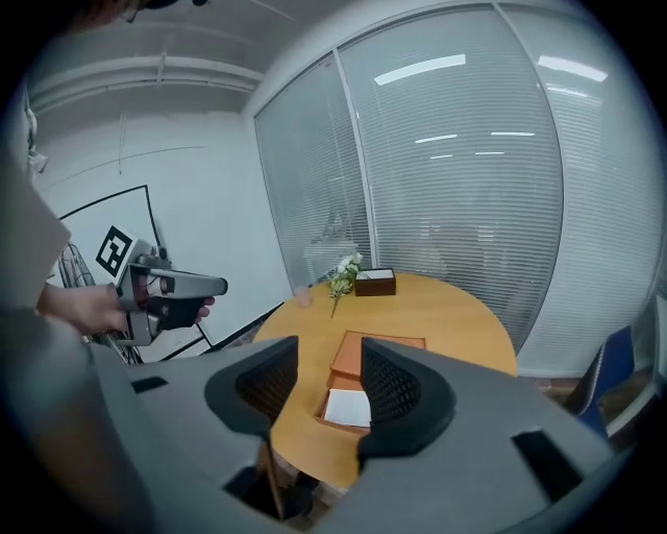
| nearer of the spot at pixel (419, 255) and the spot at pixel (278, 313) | spot at pixel (278, 313) |
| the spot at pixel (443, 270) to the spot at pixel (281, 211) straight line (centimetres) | 144.8 |
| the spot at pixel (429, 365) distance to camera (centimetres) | 5.4 |
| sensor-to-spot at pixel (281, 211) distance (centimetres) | 148.1 |
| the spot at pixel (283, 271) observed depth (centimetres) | 189.0 |
